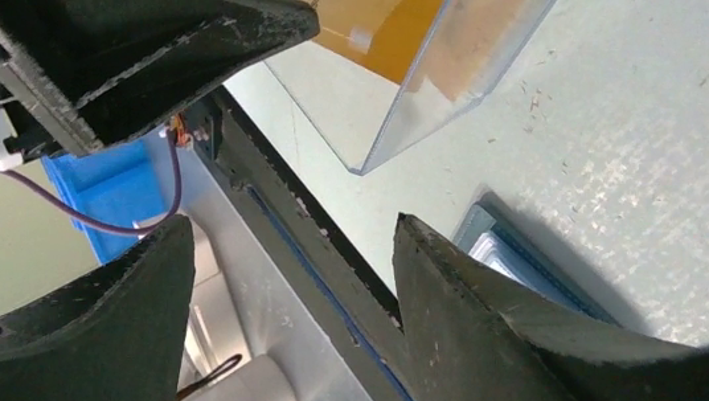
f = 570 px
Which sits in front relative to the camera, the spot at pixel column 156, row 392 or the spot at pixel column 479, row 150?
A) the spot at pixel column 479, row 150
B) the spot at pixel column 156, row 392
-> B
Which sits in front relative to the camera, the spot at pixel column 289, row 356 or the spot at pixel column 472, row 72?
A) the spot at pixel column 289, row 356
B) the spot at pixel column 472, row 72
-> B
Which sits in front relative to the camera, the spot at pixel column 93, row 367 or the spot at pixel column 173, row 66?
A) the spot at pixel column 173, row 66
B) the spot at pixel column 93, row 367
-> B
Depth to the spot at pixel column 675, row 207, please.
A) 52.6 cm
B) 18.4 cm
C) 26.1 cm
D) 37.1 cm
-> B
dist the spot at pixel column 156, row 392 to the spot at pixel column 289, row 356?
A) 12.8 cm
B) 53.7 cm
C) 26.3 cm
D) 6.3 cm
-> B
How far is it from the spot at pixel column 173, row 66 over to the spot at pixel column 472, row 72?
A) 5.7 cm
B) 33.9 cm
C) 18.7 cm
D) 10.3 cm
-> D
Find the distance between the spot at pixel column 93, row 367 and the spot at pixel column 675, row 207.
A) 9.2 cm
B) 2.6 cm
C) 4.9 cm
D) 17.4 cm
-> D
